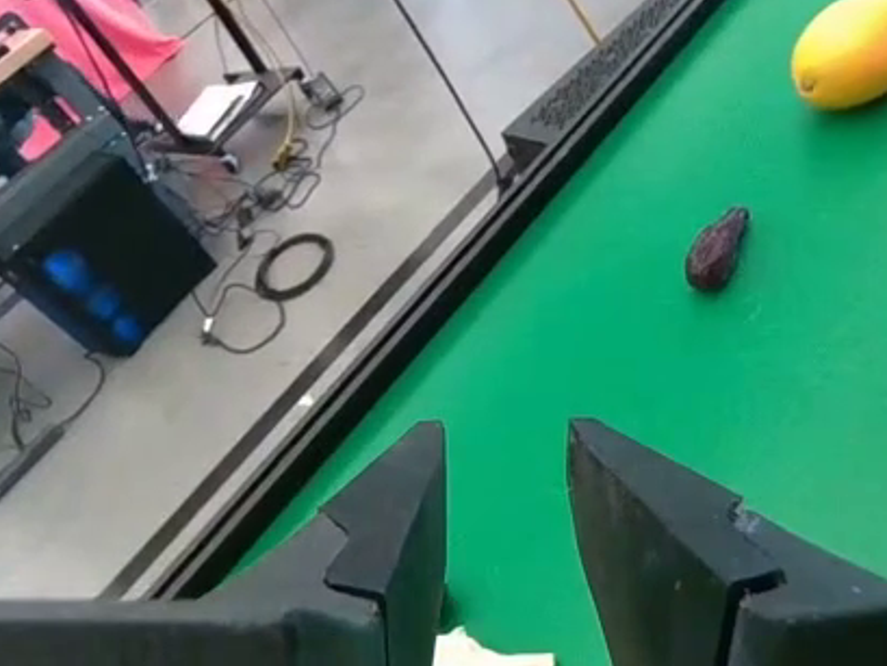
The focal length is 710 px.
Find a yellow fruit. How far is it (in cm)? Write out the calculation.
Pixel: (868, 37)
Edges: (839, 1), (884, 93)
Apparent size = √((884 − 839)² + (93 − 1)²) = 102 px
Real size ≈ 5.6 cm
Distance = focal length × real size / apparent size = 710 × 5.6 / 102 = 39.0 cm
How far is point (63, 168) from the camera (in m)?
2.17
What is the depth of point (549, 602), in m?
0.29
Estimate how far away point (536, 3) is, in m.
2.74
